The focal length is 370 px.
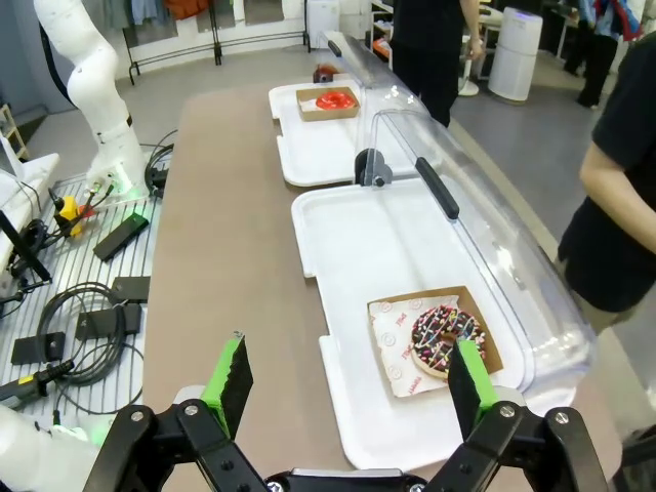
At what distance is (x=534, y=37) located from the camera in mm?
2357

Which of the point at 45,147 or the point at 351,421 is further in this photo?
the point at 45,147

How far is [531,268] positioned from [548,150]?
2613 millimetres

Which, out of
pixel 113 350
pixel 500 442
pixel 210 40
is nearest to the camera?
pixel 500 442

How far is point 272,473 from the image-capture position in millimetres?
358

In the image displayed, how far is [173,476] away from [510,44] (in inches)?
132.88

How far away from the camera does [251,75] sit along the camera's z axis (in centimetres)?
326.3

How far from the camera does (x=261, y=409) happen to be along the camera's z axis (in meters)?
0.41

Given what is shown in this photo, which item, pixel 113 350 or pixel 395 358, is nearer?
pixel 395 358

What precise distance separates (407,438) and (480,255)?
0.711ft

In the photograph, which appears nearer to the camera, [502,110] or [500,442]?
[500,442]

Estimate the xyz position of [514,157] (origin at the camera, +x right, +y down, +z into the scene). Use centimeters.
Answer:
(126.6, -65.9, 226.1)

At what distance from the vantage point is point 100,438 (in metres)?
0.48

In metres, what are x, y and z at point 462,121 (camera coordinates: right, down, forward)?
(1.016, -1.002, 2.565)

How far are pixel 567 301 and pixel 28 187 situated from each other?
4.242 ft

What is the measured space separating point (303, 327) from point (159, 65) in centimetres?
438.6

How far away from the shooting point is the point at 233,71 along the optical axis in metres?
3.37

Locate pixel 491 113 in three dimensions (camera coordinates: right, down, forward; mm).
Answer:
(1333, -1150, 2690)

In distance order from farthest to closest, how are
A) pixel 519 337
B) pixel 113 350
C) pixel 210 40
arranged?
pixel 210 40 → pixel 113 350 → pixel 519 337

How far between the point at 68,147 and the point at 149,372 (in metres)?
3.23

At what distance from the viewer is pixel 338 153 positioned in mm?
744

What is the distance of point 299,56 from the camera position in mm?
3595

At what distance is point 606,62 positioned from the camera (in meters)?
2.45
